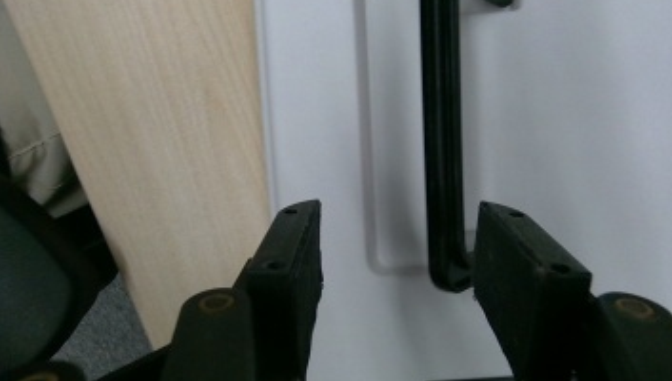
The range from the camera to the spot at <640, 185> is 15 centimeters.
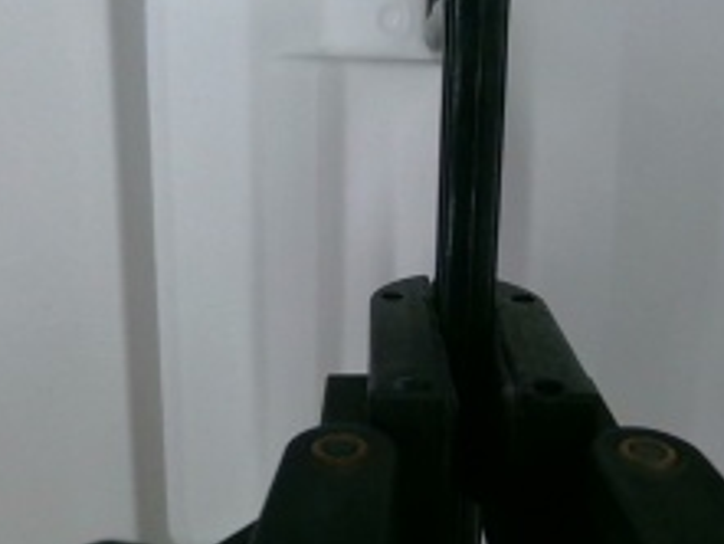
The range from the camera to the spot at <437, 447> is 8 centimeters.
